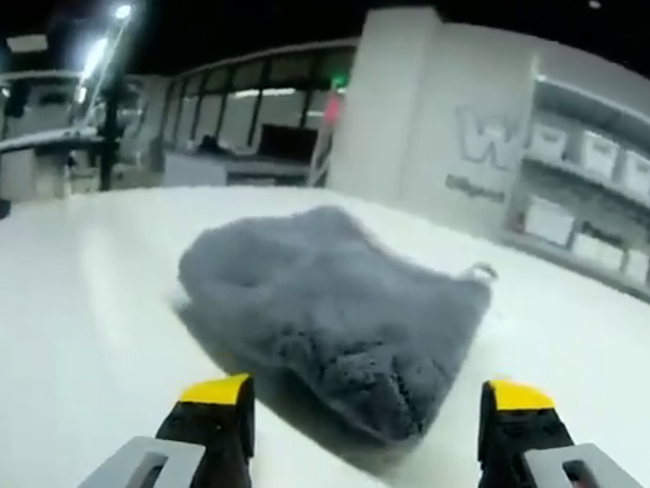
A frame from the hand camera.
<question>Please report the distance between the lens and the folded grey towel at pixel 333,313.
A. 0.16 m B. 0.26 m</question>
<answer>A. 0.16 m</answer>
<question>How far from the folded grey towel at pixel 333,313 is the spot at 383,2?
A. 5.92 m B. 1.81 m C. 10.71 m D. 3.27 m</question>
<answer>D. 3.27 m</answer>
<question>Tell me the distance from the viewpoint to the spot at 288,261.
A. 0.14 m B. 0.20 m</question>
<answer>B. 0.20 m</answer>
<question>please estimate depth for the spot at 305,60
A. 0.91 m B. 3.39 m C. 2.19 m D. 1.41 m</question>
<answer>B. 3.39 m</answer>
<question>Please tell me the depth of the spot at 124,269 as seen from the camera.
A. 0.16 m B. 0.25 m C. 0.40 m</question>
<answer>B. 0.25 m</answer>
<question>Tell me how far it is between the spot at 205,349 and the spot at 459,167.
A. 1.73 m B. 2.51 m C. 3.64 m</question>
<answer>B. 2.51 m</answer>
